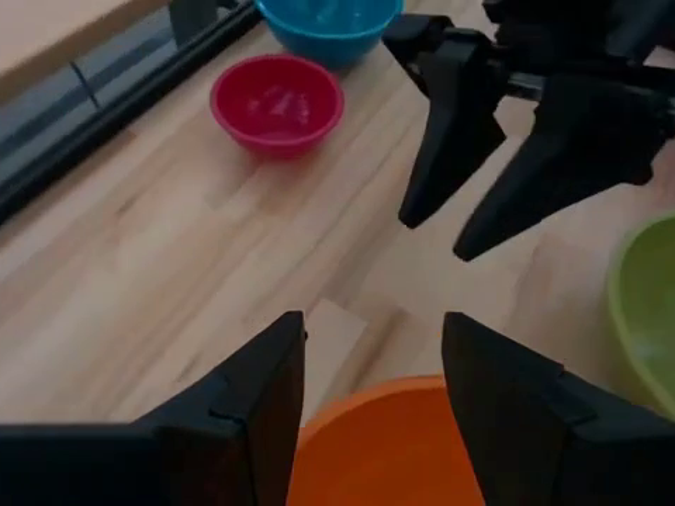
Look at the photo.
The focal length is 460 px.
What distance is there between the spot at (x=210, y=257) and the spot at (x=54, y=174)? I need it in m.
0.163 metres

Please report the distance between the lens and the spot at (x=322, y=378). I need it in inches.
13.1 inches

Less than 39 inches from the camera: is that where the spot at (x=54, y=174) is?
yes

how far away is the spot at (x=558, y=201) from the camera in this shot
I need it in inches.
7.2 inches

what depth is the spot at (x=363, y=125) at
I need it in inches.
18.6 inches

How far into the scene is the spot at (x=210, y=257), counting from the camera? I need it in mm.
378 millimetres

